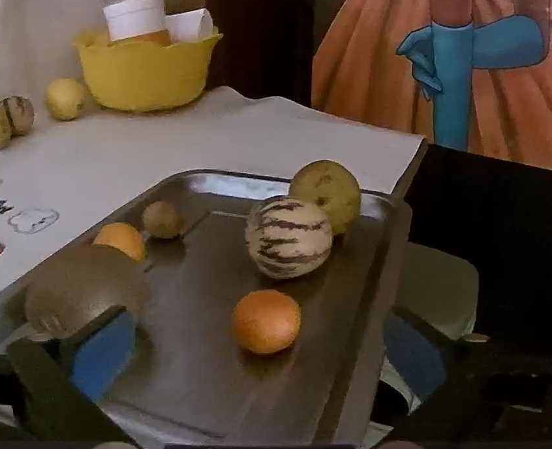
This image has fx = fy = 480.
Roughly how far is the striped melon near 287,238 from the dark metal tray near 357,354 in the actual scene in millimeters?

80

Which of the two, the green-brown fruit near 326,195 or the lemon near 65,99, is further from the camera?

lemon

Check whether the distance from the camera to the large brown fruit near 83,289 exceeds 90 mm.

yes

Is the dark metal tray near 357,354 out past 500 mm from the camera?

no

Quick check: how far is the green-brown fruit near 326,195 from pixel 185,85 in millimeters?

361

